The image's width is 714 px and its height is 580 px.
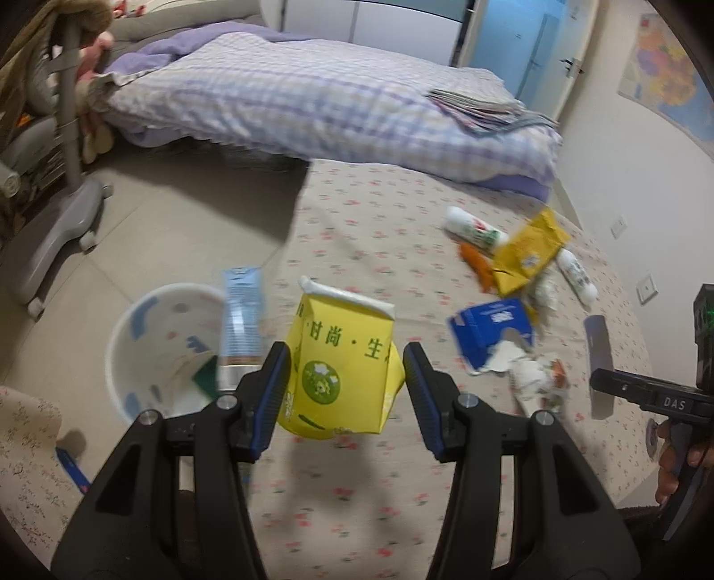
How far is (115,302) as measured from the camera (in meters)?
0.545

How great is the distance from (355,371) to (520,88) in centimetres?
444.0

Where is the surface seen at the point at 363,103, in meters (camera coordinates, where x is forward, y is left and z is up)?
(0.478, -0.034, 0.364)

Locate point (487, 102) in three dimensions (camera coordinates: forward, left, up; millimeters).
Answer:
(405, -278, 351)

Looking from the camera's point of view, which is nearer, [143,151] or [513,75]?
[143,151]

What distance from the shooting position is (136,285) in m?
0.589

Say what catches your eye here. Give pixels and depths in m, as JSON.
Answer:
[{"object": "white trash bin", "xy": [156, 353], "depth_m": 0.300}, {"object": "cherry-print cloth", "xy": [357, 232], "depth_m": 0.350}, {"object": "light blue carton", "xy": [241, 321], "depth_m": 0.214}, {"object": "yellow carton", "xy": [341, 353], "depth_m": 0.113}, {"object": "checked quilt", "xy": [321, 98], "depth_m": 0.495}, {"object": "torn blue box", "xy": [491, 335], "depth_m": 0.259}]

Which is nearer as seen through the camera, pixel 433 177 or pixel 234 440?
pixel 234 440

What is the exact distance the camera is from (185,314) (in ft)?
1.021

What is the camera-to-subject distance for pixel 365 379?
0.108 m

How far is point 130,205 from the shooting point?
758 millimetres

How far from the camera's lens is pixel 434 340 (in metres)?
0.270

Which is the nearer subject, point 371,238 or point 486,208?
point 371,238

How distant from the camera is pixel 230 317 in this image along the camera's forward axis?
0.215 meters

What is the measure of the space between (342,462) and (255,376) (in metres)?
0.158

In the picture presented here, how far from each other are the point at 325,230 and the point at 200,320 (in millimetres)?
206

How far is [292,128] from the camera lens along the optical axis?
53.0 cm

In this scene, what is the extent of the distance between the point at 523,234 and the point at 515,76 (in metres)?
4.133
